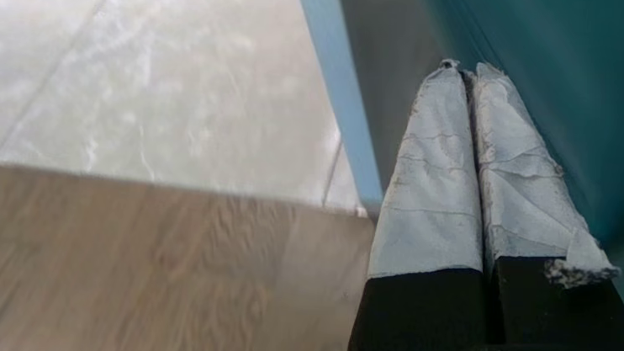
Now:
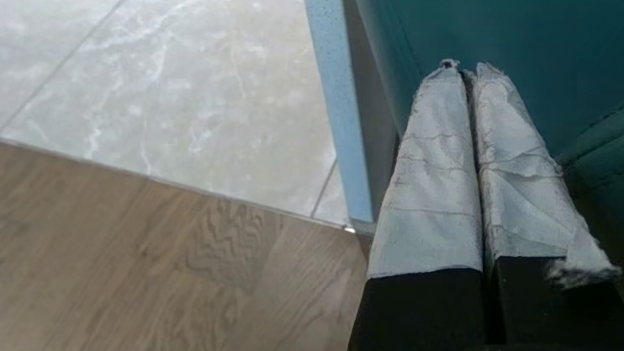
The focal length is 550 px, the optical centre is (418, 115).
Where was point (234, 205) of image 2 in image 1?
[243, 202]
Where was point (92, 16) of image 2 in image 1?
[70, 26]
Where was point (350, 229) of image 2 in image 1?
[362, 213]
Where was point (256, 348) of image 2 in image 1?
[287, 338]
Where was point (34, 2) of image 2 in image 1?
[6, 18]
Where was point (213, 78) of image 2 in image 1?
[203, 76]
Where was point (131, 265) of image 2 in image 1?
[150, 272]
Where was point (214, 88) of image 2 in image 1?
[206, 87]
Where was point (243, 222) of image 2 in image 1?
[255, 217]
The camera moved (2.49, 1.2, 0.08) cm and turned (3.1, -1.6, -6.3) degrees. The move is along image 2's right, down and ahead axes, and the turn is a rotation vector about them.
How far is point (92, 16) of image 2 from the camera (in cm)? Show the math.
Same point in image 1: (70, 26)
Lens distortion: small
With the camera's turn undone = (70, 26) rotated by (-3.1, 1.6, 6.3) degrees = (104, 22)
Shift in x = 104 - 92 = 12 px
Pixels from centre = 104 - 418 = -314 px
Depth = (focal length × move right - pixels from centre × move ahead) / shift = (550 × 2.49 - (-314) × 0.08) / 12 = (1369.5 - (-25.12)) / 12 = 1394.62 / 12 = 116.2 cm
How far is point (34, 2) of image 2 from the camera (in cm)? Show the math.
Same point in image 1: (6, 18)
Lens distortion: too large to triangulate
Depth by eye ≈ 120.3 cm
